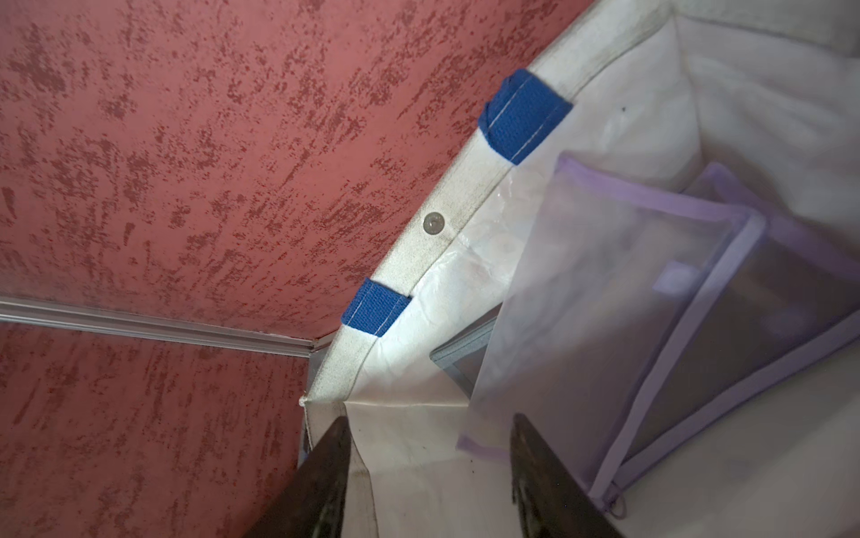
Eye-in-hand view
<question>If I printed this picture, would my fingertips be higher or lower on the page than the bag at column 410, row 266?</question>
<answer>In the picture, the fingertips appear lower than the bag at column 410, row 266.</answer>
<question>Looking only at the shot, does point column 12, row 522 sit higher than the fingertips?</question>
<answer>No.</answer>
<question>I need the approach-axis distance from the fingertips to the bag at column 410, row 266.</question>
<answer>The bag at column 410, row 266 is 11.8 cm ahead.</answer>
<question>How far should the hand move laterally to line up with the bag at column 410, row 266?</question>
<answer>It's 1.1 cm to the left.</answer>
